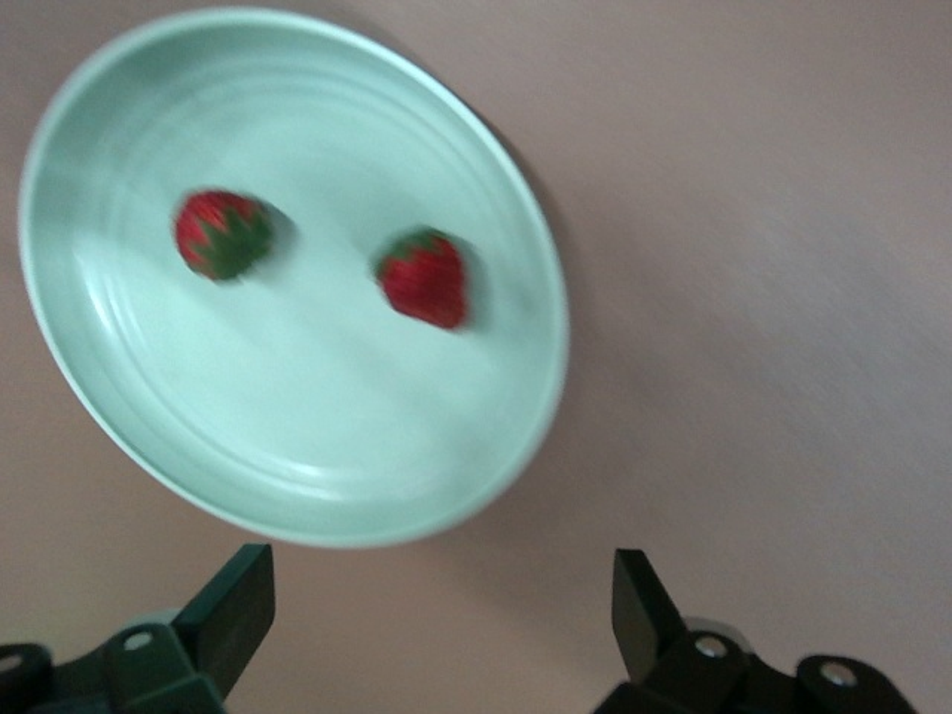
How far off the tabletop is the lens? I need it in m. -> 0.208 m.
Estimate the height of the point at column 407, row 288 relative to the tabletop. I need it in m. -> 0.032 m.
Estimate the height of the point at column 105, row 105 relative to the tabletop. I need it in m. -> 0.020 m.
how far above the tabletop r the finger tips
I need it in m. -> 0.090 m.
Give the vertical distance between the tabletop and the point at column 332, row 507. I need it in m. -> 0.017 m.
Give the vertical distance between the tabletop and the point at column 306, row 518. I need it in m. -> 0.022 m.
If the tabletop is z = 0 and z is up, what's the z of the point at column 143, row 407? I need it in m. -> 0.016 m.
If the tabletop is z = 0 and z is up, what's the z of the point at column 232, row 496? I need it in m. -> 0.021 m.
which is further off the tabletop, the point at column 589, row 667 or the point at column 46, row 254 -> The point at column 46, row 254.
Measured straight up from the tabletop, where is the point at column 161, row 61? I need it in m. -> 0.020 m.
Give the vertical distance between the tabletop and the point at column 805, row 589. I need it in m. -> 0.000 m.
